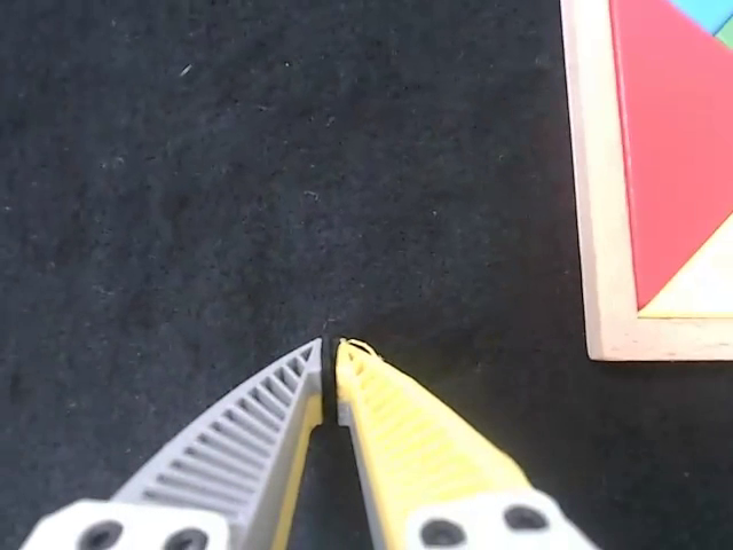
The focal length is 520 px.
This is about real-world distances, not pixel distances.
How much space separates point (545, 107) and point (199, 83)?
97 millimetres

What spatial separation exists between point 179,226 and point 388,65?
0.242ft

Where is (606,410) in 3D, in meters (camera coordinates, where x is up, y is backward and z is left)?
(-0.037, -0.135, -0.065)

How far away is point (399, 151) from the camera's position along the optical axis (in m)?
0.145

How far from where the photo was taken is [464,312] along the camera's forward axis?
0.454 feet

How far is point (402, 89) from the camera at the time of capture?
147 millimetres

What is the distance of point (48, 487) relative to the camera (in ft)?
0.447

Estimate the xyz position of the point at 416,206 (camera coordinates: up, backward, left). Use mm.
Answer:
(17, -143, -17)

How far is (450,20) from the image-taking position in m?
0.149

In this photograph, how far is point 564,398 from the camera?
135 mm

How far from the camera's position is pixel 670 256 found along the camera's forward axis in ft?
0.446

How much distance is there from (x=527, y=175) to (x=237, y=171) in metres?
0.080

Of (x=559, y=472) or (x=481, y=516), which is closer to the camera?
(x=481, y=516)

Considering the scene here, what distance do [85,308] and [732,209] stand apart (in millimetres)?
174

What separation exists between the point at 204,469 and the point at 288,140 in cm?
9.2

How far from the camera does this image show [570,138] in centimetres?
14.3

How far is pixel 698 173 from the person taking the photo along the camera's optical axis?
0.138m

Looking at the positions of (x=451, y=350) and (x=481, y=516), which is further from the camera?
(x=451, y=350)

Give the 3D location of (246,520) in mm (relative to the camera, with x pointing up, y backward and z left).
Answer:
(-36, -75, 15)

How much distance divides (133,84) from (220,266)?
59mm

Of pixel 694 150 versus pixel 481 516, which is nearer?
pixel 481 516
